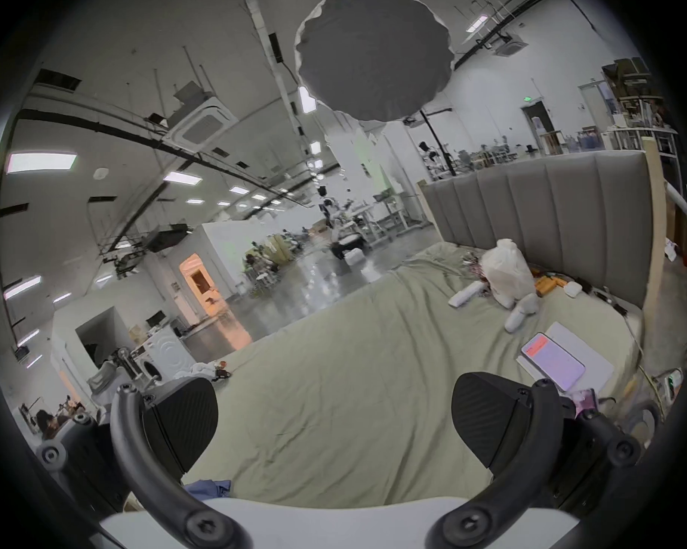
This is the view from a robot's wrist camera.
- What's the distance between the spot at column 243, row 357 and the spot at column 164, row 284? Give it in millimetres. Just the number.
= 7421
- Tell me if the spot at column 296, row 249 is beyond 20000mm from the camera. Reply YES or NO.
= NO.
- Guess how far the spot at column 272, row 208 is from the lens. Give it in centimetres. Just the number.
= 731.8
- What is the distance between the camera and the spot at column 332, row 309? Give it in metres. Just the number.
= 1.156
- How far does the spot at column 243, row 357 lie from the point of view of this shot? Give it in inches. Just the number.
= 43.5
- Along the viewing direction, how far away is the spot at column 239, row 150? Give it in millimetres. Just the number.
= 6339
